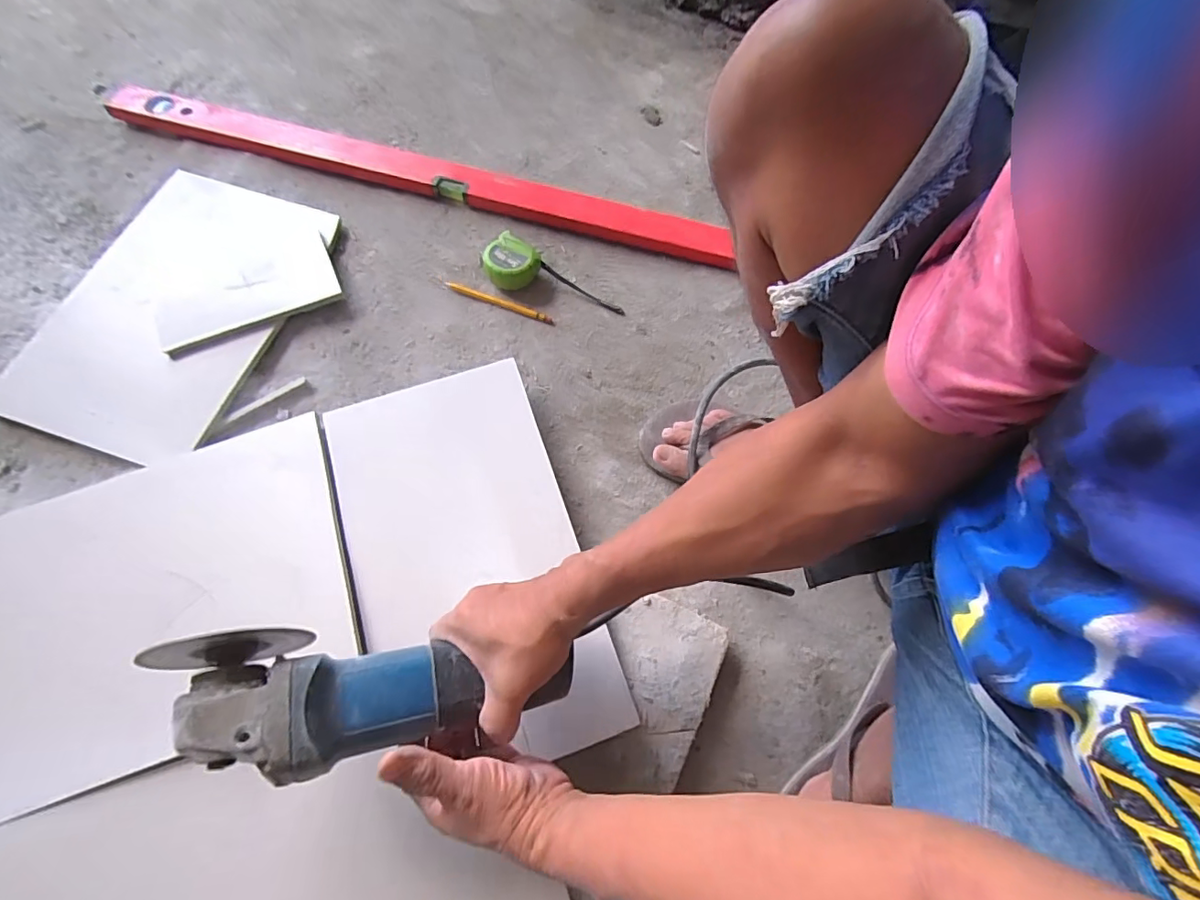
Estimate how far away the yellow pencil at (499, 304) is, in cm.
66.4
